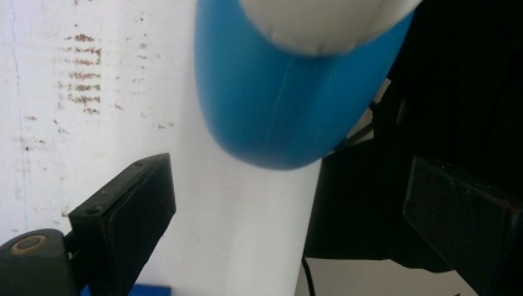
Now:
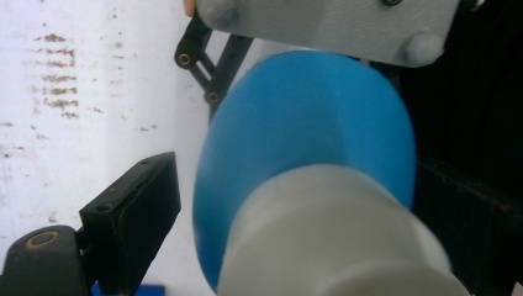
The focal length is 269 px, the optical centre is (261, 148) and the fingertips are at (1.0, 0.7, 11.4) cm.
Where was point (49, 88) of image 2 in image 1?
[75, 84]
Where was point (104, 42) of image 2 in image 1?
[129, 43]
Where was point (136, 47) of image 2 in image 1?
[159, 48]
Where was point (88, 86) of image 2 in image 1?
[111, 84]
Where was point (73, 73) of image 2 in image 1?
[98, 71]
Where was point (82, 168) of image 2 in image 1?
[98, 163]
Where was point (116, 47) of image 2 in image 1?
[141, 47]
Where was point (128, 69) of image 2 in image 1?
[150, 69]
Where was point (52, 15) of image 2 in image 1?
[83, 17]
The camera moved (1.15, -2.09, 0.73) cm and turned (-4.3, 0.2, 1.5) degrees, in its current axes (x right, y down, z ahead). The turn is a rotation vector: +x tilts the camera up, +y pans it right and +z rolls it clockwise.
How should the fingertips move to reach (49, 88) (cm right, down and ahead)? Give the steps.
Match in image 1: (75, 84)
Lens distortion: small
With the camera's turn undone = (75, 84) rotated by (4.3, -0.2, -1.5) degrees = (68, 67)
Parallax in y = 67 − 88 = -21 px
Pixels from centre = 67 − 148 = -81 px
Depth = (focal length × move down − pixels from centre × move ahead) ÷ parallax = (269 × (-2.09) − (-81) × 0.73) ÷ (-21) = (-562.21 − (-59.13)) ÷ (-21) = -503.08 ÷ (-21) = 24.0 cm
Right of the camera ≈ -19.2 cm
Down from the camera ≈ -5.5 cm
Offset = (right, down, depth) − fingertips = (-19.2, -5.5, 24.0) − (1.0, 0.7, 11.4) = (-20.2, -6.2, 12.6) cm
Is that point where the fingertips would close? no
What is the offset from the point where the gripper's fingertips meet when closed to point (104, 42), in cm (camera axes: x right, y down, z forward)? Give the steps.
Match in image 1: (129, 43)
Lens distortion: small
With the camera's turn undone = (129, 43) rotated by (4.3, -0.2, -1.5) degrees = (120, 22)
Parallax in y = 22 − 42 = -20 px
Pixels from centre = 22 − 148 = -126 px
Depth = (focal length × move down − pixels from centre × move ahead) ÷ parallax = (269 × (-2.09) − (-126) × 0.73) ÷ (-20) = (-562.21 − (-91.98)) ÷ (-20) = -470.23 ÷ (-20) = 23.5 cm
Right of the camera ≈ -13.9 cm
Down from the camera ≈ -9.4 cm
Offset = (right, down, depth) − fingertips = (-13.9, -9.4, 23.5) − (1.0, 0.7, 11.4) = (-14.9, -10.1, 12.1) cm
Is that point where the fingertips would close? no
